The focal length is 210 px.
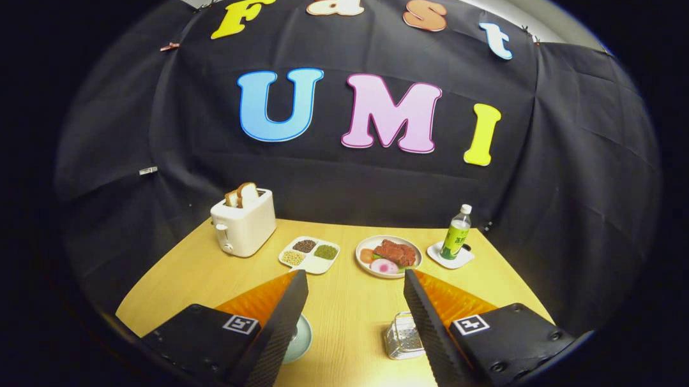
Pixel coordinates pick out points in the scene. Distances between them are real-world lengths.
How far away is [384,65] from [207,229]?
3.299ft

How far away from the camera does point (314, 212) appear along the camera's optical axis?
867mm

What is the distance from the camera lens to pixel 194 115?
0.691m

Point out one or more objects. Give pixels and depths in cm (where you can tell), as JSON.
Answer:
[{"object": "pale green plate", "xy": [299, 338], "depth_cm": 31.6}, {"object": "wire cutlery holder", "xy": [403, 336]}, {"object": "glossy white toaster", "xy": [242, 226], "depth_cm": 53.3}, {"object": "green bottle", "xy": [456, 234], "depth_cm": 53.4}]

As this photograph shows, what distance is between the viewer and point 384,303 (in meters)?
0.433

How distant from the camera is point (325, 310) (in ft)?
1.338

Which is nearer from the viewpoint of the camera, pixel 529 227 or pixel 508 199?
pixel 529 227

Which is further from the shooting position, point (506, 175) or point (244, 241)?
point (506, 175)

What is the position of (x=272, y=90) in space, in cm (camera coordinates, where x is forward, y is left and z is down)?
(66.0, 27.8, -43.9)

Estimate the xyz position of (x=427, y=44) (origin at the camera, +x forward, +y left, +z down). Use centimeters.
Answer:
(57.0, -31.1, -68.1)

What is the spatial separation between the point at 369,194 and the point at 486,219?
0.644 meters

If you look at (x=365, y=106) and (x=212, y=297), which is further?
(x=365, y=106)

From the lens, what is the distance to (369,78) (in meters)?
0.643

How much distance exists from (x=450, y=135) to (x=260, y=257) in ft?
2.804

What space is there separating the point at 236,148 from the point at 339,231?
0.567m

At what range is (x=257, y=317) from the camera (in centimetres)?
7.9

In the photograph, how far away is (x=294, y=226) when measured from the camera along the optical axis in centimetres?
81.3

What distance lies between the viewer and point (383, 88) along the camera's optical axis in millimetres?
658
